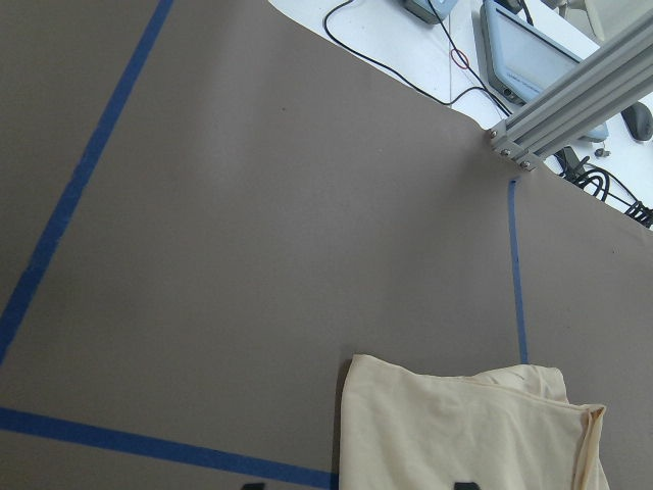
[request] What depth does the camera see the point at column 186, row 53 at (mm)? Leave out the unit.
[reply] 386
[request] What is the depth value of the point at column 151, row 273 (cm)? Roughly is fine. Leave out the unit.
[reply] 30
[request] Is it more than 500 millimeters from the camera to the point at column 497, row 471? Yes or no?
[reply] No.
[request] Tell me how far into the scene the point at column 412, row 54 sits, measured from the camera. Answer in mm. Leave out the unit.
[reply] 749
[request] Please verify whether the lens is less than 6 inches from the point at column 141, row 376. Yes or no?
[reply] No.
